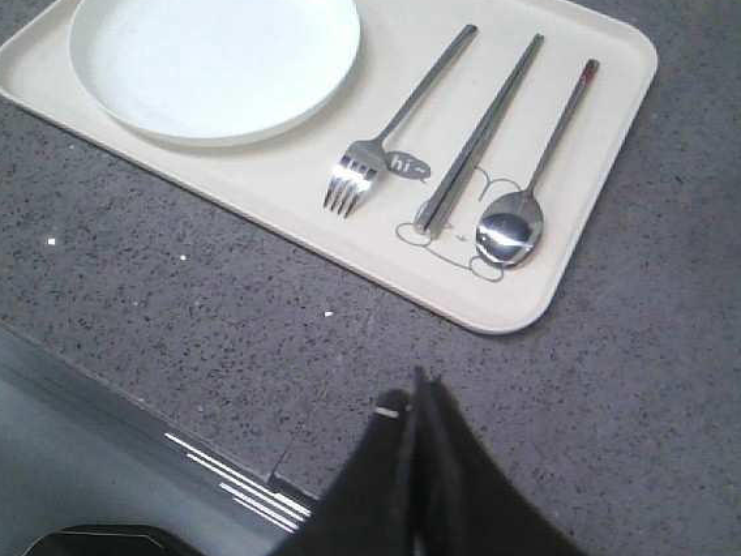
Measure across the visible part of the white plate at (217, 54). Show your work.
Actual size: about 17.8 cm
Opposite edges: (69, 54), (355, 54)
Size in the image = 355 - 69 = 286 px
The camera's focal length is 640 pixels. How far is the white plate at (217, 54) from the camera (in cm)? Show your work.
Distance from the camera = focal length * actual size / size in the image = 640 * 17.8 / 286 = 39.8 cm
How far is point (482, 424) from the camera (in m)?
0.323
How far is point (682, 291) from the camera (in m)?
0.368
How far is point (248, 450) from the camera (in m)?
0.309
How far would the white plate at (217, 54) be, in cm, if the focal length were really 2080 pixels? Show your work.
Distance from the camera = focal length * actual size / size in the image = 2080 * 17.8 / 286 = 129.5 cm
